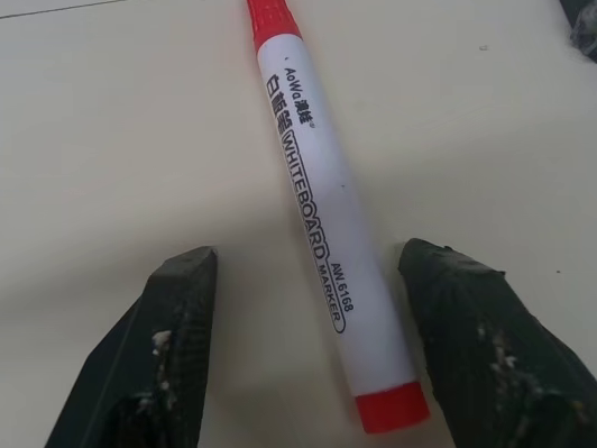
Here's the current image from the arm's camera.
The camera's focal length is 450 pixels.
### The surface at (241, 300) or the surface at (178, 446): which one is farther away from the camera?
surface at (241, 300)

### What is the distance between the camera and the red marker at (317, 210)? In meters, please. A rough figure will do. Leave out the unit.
0.10

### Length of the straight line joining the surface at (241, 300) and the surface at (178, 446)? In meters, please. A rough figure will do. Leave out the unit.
0.04

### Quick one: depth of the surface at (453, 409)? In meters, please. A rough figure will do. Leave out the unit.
0.08

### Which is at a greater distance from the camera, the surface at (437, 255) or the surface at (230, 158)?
surface at (230, 158)

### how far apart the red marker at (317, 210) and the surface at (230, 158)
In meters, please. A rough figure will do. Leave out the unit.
0.03

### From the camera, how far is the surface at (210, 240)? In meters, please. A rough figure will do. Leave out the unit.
0.11

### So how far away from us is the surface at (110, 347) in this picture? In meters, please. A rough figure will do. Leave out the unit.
0.07

